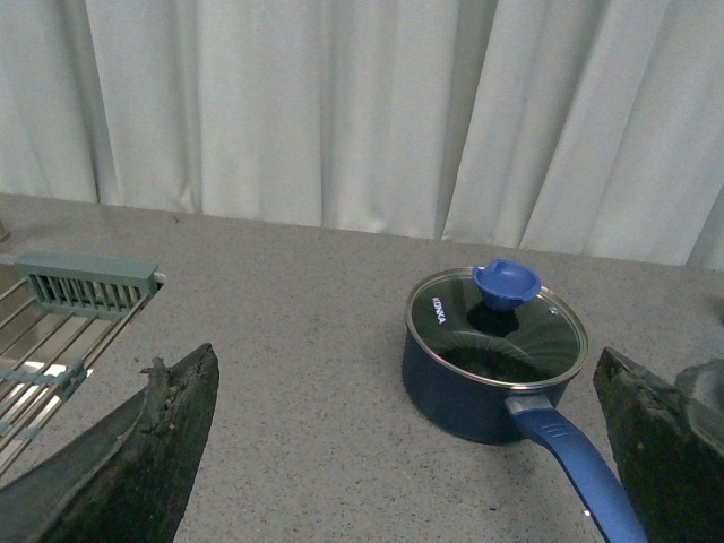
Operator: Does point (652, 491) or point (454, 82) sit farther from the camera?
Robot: Looks like point (454, 82).
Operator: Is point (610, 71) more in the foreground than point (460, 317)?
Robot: no
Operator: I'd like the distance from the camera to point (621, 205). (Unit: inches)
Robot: Roughly 26.4 inches from the viewpoint.
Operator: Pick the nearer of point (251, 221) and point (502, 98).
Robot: Point (502, 98) is closest.
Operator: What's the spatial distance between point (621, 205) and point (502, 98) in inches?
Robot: Somewhere around 10.0 inches.
